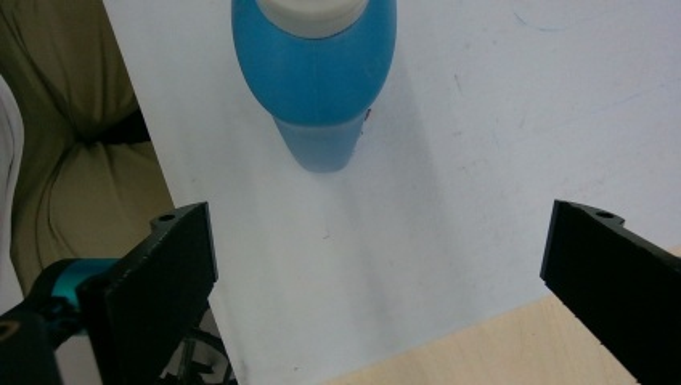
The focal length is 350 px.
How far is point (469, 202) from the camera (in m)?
0.277
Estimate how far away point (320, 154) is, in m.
0.181
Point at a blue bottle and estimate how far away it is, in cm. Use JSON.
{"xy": [315, 45], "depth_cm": 10.1}
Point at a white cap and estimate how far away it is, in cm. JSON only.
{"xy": [313, 20], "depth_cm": 9.1}
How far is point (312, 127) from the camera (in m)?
0.121
